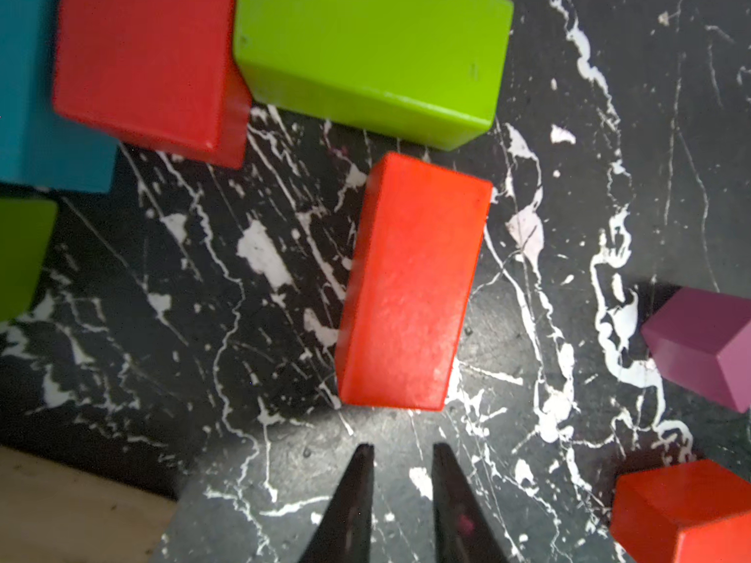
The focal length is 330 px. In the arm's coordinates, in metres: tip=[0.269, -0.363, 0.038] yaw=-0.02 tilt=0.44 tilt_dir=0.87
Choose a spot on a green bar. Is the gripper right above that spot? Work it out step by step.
Green bar: at (381, 58)
Going straight down, the gripper lands at: (387, 421)
Offset right in the picture ≈ -0.008 m
Offset up in the picture ≈ 0.097 m
Picture right, in the arm's axes = (cos(yaw), sin(yaw)) = (cos(-0.02), sin(-0.02)) = (1.000, -0.020)
Picture up, in the arm's axes = (-sin(yaw), cos(yaw)) = (0.020, 1.000)
Move = offset right · picture right + offset up · picture up = -0.008 · (1.000, -0.020) + 0.097 · (0.020, 1.000) = (-0.006, 0.097) m
New position = tip + move = (0.269, -0.363) + (-0.006, 0.097) = (0.263, -0.266) m
Distance to move = √((-0.006)² + 0.097²) = 0.097 m
Lined up (within 0.02 m)? 0.097 ≥ 0.02, so no
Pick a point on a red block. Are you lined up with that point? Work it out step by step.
Red block: at (423, 215)
Going straight down, the gripper lands at: (387, 421)
Offset right in the picture ≈ 0.002 m
Offset up in the picture ≈ 0.066 m
Picture right, in the arm's axes = (cos(yaw), sin(yaw)) = (cos(-0.02), sin(-0.02)) = (1.000, -0.020)
Picture up, in the arm's axes = (-sin(yaw), cos(yaw)) = (0.020, 1.000)
Move = offset right · picture right + offset up · picture up = 0.002 · (1.000, -0.020) + 0.066 · (0.020, 1.000) = (0.003, 0.066) m
New position = tip + move = (0.269, -0.363) + (0.003, 0.066) = (0.272, -0.297) m
Distance to move = √(0.003² + 0.066²) = 0.066 m
Lined up (within 0.02 m)? 0.066 ≥ 0.02, so no
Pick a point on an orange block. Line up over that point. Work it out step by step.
Orange block: at (697, 525)
Going straight down, the gripper lands at: (387, 421)
Offset right in the picture ≈ 0.116 m
Offset up in the picture ≈ -0.045 m
Picture right, in the arm's axes = (cos(yaw), sin(yaw)) = (cos(-0.02), sin(-0.02)) = (1.000, -0.020)
Picture up, in the arm's axes = (-sin(yaw), cos(yaw)) = (0.020, 1.000)
Move = offset right · picture right + offset up · picture up = 0.116 · (1.000, -0.020) + (-0.045) · (0.020, 1.000) = (0.115, -0.047) m
New position = tip + move = (0.269, -0.363) + (0.115, -0.047) = (0.384, -0.410) m
Distance to move = √(0.115² + (-0.047)²) = 0.124 m
Lined up to begin with (within 0.02 m)? 0.124 ≥ 0.02, so no
